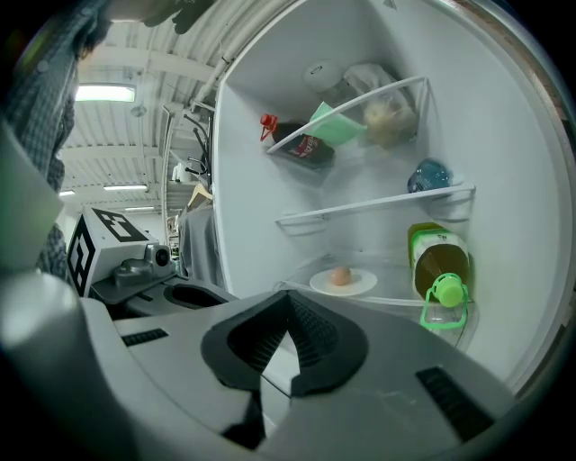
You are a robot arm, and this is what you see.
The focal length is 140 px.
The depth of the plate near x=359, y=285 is 27.2 cm.
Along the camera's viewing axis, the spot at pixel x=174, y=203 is 120.3 cm out.
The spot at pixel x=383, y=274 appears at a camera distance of 40.3 cm.
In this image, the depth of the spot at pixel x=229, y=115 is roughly 27.7 cm.
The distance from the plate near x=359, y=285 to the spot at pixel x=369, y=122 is 40.1 cm.
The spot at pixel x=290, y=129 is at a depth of 30.9 cm.
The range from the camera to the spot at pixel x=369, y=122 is 26.6 cm.
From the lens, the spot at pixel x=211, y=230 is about 53.8 cm away.
